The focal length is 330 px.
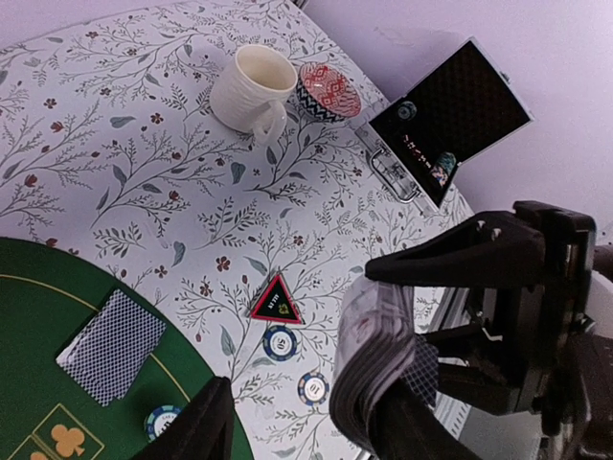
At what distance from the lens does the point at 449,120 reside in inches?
24.84

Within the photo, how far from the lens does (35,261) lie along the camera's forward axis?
0.23 metres

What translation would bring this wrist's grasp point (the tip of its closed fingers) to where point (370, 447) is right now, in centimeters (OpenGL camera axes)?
(2.1, -1.8, 0.8)

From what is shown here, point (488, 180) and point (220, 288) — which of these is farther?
point (488, 180)

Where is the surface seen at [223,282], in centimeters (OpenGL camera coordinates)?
(-8.5, -5.9, -33.4)

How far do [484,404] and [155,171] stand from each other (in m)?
0.36

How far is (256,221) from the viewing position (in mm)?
384

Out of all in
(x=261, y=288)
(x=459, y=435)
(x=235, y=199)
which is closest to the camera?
(x=261, y=288)

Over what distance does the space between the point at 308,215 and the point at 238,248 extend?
11.3 centimetres

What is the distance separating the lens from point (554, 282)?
10.7 centimetres

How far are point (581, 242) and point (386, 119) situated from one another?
0.54 meters

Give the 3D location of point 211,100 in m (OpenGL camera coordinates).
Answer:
(-0.125, 0.169, -0.405)

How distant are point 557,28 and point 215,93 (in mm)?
632

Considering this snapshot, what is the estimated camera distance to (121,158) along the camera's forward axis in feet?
1.05

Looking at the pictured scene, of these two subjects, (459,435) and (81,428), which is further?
(459,435)

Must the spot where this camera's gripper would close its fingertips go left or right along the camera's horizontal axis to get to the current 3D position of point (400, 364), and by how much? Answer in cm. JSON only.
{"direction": "right", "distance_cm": 2.7}

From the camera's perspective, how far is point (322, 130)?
0.51 m

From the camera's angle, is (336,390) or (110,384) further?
(110,384)

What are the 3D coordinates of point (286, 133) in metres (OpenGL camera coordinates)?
(-0.025, 0.136, -0.468)

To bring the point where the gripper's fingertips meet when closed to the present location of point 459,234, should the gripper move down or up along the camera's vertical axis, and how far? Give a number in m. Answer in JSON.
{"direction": "up", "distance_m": 0.048}

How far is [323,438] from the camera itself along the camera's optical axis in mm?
316

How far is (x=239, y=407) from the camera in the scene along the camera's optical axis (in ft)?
0.95

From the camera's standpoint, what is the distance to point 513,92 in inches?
19.82

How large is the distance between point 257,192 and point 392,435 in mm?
350

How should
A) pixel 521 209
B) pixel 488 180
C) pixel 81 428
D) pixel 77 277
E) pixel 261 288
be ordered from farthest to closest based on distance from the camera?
pixel 488 180 > pixel 261 288 > pixel 77 277 > pixel 81 428 > pixel 521 209

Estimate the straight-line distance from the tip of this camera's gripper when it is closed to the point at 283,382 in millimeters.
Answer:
258

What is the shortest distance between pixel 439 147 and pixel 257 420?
623 mm
